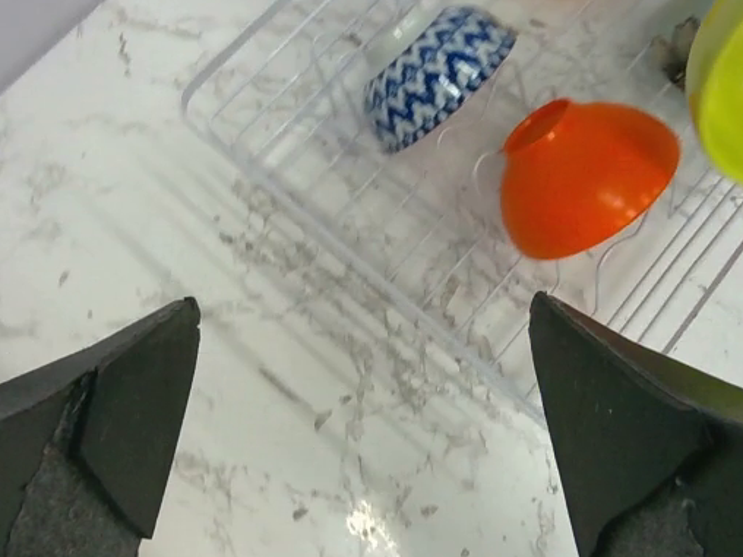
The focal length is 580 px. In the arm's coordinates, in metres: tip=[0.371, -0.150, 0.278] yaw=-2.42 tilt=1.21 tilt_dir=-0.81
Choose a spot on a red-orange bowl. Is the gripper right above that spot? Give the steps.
Red-orange bowl: at (590, 164)
Spot straight below the gripper: (408, 389)
Gap right in the image ≈ 0.105 m
Gap up in the image ≈ 0.106 m
Image right, in the arm's axes = (cos(yaw), sin(yaw)) = (cos(-2.42), sin(-2.42)) = (-0.751, -0.661)
Image up, in the arm's axes = (-sin(yaw), cos(yaw)) = (0.661, -0.751)
Move = gap right × image right + gap up × image up = 0.105 × (-0.751, -0.661) + 0.106 × (0.661, -0.751) = (-0.009, -0.149) m
New position = tip + move = (0.371, -0.150) + (-0.009, -0.149) = (0.362, -0.299) m
Distance to move = √((-0.009)² + (-0.149)²) = 0.149 m
Lined up (within 0.02 m)? 0.149 ≥ 0.02, so no
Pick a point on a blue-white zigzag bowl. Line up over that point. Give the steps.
Blue-white zigzag bowl: at (464, 46)
Spot straight below the gripper: (408, 389)
Gap right in the image ≈ 0.043 m
Gap up in the image ≈ 0.183 m
Image right, in the arm's axes = (cos(yaw), sin(yaw)) = (cos(-2.42), sin(-2.42)) = (-0.751, -0.661)
Image up, in the arm's axes = (-sin(yaw), cos(yaw)) = (0.661, -0.751)
Move = gap right × image right + gap up × image up = 0.043 × (-0.751, -0.661) + 0.183 × (0.661, -0.751) = (0.089, -0.166) m
New position = tip + move = (0.371, -0.150) + (0.089, -0.166) = (0.460, -0.316) m
Distance to move = √(0.089² + (-0.166)²) = 0.188 m
Lined up before the move (within 0.02 m)? 0.188 ≥ 0.02, so no
